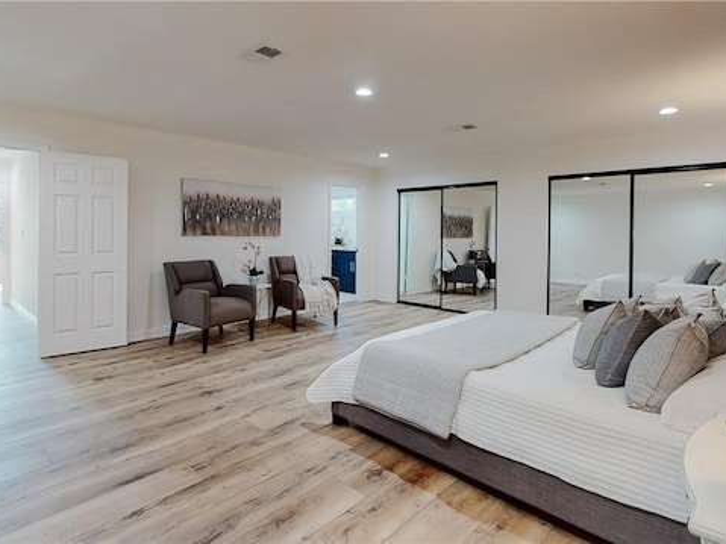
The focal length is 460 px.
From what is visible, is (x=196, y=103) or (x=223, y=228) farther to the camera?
(x=223, y=228)

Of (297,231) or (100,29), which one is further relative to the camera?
(297,231)

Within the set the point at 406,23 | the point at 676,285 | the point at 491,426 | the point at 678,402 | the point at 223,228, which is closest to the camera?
the point at 678,402

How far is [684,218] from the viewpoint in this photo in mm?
5062

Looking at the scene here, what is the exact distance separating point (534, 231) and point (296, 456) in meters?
4.77

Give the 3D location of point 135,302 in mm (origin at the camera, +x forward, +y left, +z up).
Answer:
(5359, 2586, -345)

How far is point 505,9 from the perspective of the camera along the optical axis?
93.1 inches

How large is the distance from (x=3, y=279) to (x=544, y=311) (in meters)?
8.61

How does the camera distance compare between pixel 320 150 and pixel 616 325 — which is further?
pixel 320 150

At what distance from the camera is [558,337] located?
119 inches

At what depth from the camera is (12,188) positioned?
7.72m

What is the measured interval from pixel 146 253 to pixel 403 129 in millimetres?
3283

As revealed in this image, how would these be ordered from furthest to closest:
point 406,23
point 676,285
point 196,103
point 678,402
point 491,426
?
1. point 676,285
2. point 196,103
3. point 406,23
4. point 491,426
5. point 678,402

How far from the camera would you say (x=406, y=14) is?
96.3 inches

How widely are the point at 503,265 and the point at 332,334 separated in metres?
2.69

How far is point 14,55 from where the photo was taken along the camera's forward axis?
10.4ft

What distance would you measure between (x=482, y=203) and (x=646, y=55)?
13.1ft

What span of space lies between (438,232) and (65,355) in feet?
17.2

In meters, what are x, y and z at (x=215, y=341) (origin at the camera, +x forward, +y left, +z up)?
(5.26, 1.65, -0.79)

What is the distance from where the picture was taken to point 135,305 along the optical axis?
536 centimetres

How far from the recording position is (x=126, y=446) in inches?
108

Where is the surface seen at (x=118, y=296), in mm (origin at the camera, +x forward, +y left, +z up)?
(5011, 2593, -258)

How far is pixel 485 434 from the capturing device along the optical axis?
212 cm
